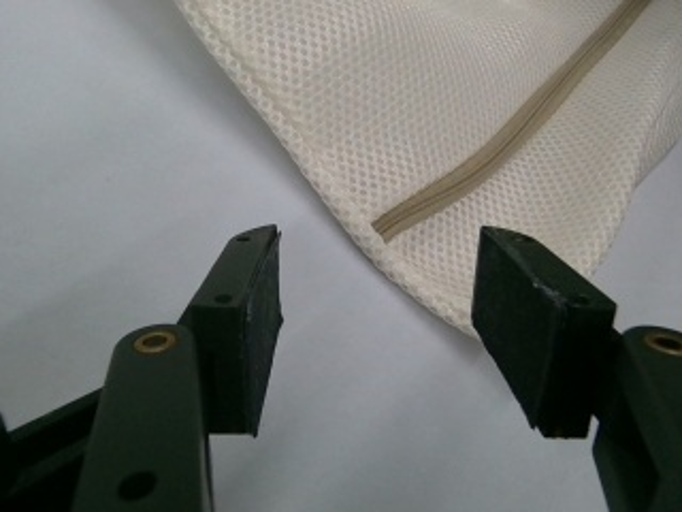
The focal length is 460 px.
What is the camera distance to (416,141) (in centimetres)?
19.7

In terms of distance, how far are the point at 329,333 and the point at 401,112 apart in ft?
0.332

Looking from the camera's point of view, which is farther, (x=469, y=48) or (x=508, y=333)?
(x=469, y=48)

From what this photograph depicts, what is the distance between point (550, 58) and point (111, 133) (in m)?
0.222

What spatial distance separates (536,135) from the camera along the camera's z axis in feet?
0.731

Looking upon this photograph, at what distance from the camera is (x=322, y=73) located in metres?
0.188

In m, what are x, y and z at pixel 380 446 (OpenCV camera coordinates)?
(0.013, 0.063, 0.152)

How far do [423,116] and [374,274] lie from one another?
7.7cm

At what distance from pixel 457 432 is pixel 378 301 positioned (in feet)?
0.173

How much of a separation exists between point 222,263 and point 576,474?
154 millimetres

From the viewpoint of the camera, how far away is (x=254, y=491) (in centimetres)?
13.7

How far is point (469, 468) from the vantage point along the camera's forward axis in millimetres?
157

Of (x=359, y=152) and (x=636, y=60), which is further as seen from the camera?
(x=636, y=60)

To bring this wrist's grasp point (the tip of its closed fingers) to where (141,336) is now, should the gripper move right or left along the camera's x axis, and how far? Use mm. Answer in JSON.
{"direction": "left", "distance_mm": 40}

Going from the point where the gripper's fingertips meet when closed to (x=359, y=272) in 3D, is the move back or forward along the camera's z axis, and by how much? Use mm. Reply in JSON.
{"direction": "forward", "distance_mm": 63}

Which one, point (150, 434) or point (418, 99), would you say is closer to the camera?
point (150, 434)

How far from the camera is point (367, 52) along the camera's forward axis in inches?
7.84

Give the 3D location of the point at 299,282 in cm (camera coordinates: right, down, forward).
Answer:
(-1.5, 1.0, 16.7)

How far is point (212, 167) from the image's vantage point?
0.175m

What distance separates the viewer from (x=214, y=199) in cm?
17.0

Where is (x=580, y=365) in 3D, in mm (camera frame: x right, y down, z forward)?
(40, 18, 77)

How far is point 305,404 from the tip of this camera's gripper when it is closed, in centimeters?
6.4

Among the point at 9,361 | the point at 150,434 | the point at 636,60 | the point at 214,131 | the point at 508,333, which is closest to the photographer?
the point at 150,434

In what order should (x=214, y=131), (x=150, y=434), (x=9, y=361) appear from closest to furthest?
(x=150, y=434) → (x=9, y=361) → (x=214, y=131)

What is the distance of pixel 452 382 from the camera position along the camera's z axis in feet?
0.551

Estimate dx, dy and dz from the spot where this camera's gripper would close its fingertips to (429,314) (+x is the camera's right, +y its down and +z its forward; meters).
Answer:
(0.026, 0.020, 0.065)

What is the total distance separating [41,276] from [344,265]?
0.101 meters
